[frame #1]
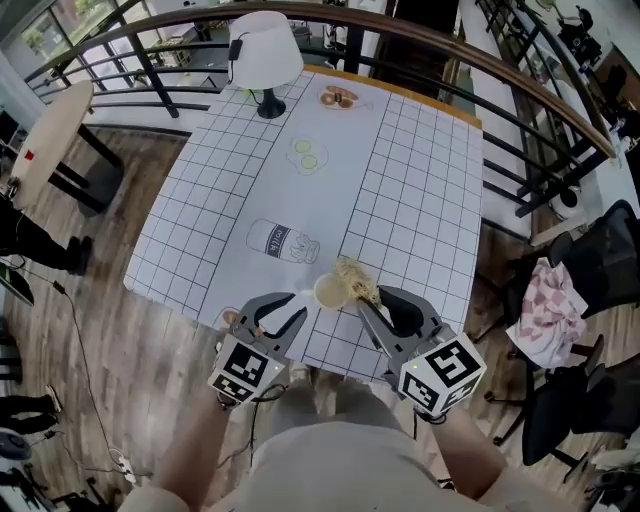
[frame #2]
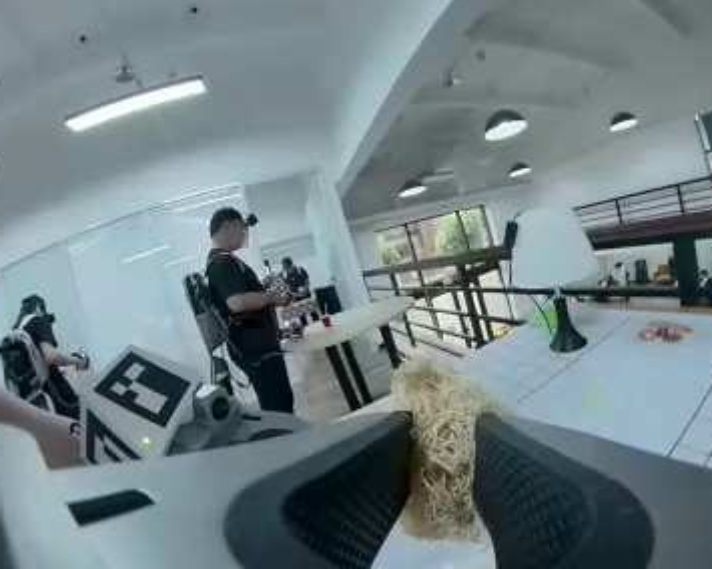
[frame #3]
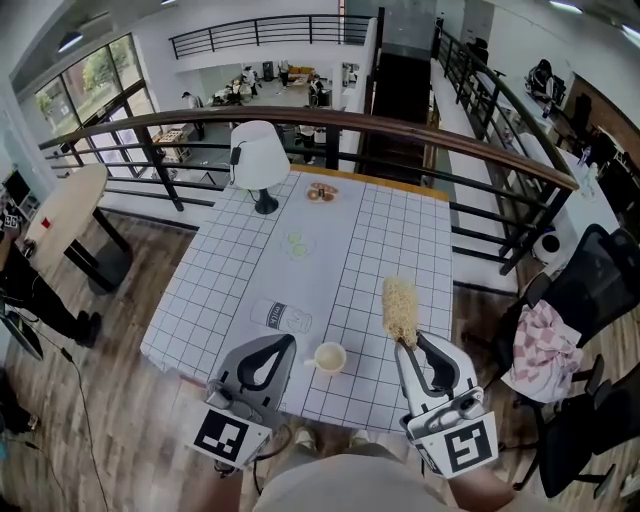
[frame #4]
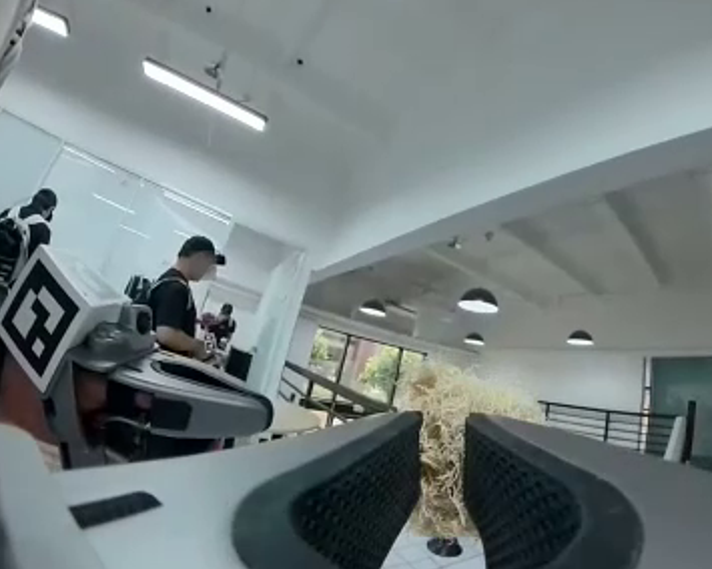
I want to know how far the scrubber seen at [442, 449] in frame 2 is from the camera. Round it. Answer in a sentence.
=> The range from the camera to the scrubber seen at [442, 449] in frame 2 is 0.1 m.
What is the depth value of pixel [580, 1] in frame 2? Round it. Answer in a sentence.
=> From where the picture was taken, pixel [580, 1] in frame 2 is about 2.1 m away.
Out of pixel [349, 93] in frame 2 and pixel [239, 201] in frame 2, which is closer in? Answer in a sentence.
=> Comparing how far pixel [349, 93] in frame 2 and pixel [239, 201] in frame 2 are from the camera, the nearer is pixel [349, 93] in frame 2.
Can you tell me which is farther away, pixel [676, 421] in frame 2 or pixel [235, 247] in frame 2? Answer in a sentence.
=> Of pixel [676, 421] in frame 2 and pixel [235, 247] in frame 2, the more distant from the viewpoint is pixel [235, 247] in frame 2.
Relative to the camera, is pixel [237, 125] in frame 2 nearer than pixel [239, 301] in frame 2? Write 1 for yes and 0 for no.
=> 0
